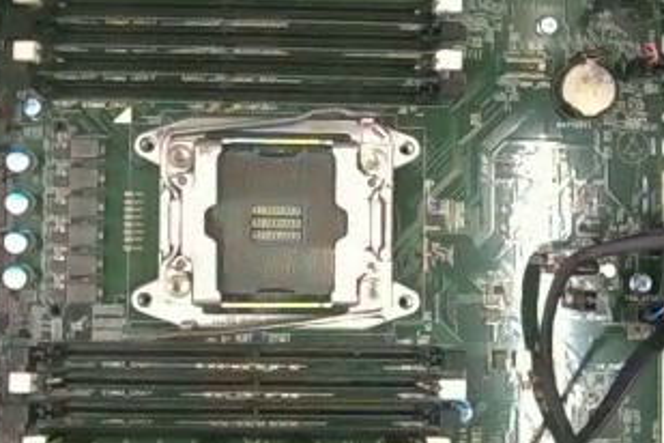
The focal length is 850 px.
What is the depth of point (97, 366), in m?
0.305
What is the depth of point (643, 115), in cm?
31.7
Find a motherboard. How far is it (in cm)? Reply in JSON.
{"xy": [194, 237], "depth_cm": 30.2}
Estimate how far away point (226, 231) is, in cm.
30.7
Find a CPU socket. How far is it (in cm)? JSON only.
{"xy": [276, 209], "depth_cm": 30.8}
